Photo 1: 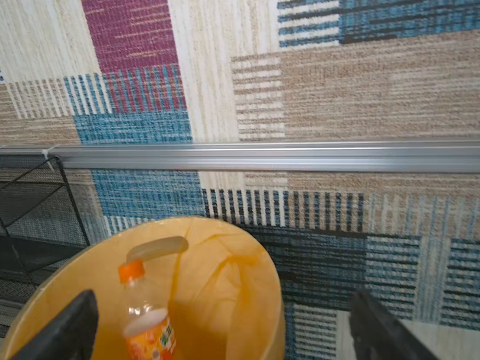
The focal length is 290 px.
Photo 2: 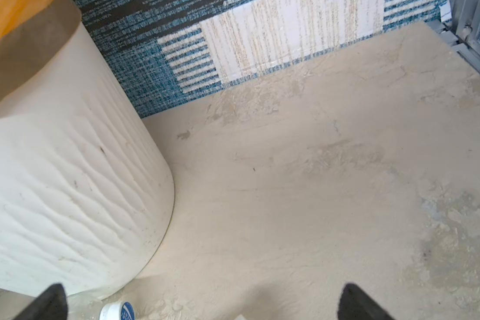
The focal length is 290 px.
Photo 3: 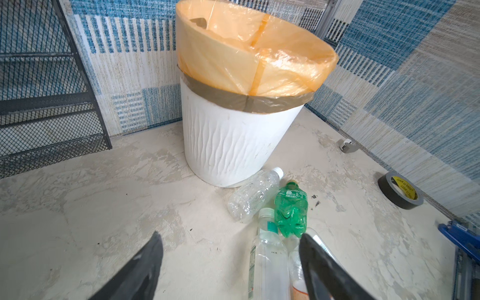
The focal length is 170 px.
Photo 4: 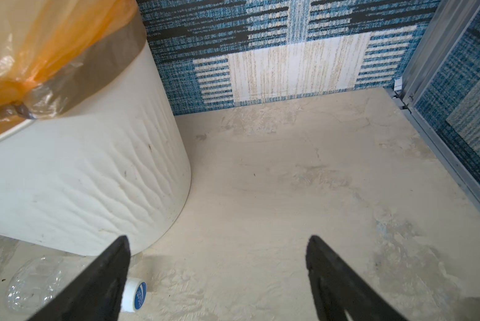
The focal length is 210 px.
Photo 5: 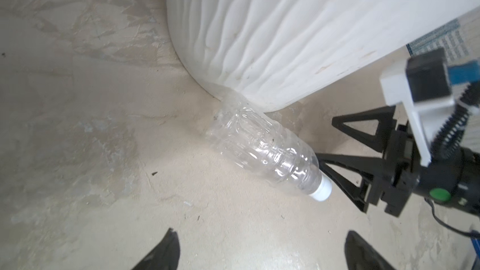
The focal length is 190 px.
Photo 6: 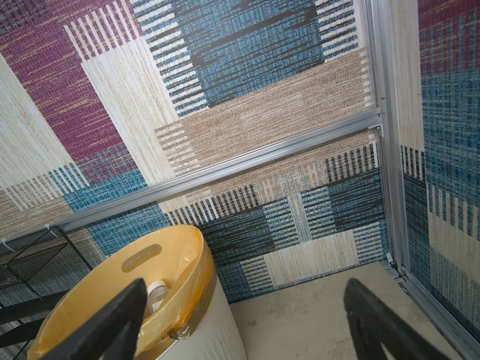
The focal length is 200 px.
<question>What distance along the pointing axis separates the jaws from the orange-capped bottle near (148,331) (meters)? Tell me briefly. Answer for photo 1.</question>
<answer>The orange-capped bottle near (148,331): 0.173 m.</answer>
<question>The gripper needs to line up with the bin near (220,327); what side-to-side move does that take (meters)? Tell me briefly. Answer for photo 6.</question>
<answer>My estimate is 0.042 m left.</answer>
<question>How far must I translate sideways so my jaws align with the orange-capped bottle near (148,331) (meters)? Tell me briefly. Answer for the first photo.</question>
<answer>That's 0.095 m left.</answer>
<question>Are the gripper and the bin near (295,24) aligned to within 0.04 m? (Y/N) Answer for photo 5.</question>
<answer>N</answer>
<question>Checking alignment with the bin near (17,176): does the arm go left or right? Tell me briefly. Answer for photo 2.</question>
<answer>Hmm, left.</answer>
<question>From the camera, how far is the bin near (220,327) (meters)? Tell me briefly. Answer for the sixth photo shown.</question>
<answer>Depth: 0.349 m.</answer>
